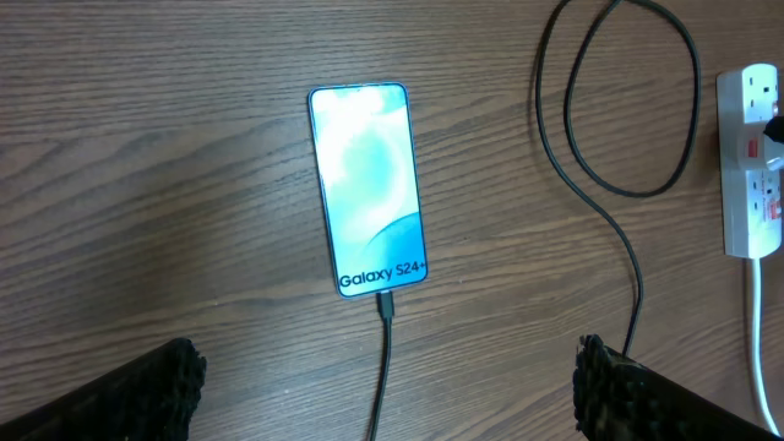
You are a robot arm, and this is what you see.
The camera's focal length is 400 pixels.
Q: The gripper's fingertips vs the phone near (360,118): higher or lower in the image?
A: Lower.
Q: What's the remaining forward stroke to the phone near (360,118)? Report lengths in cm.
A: 23.0cm.
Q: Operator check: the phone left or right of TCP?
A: Left.
